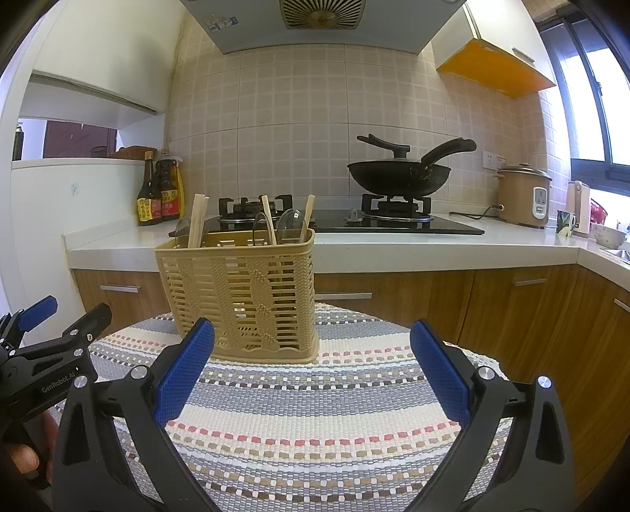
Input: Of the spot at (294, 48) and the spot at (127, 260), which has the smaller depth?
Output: the spot at (127, 260)
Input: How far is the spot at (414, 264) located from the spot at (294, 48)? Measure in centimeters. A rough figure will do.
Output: about 102 cm
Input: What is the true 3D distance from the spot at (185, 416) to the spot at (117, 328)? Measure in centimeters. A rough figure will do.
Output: about 48 cm
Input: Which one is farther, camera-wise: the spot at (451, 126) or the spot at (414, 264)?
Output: the spot at (451, 126)
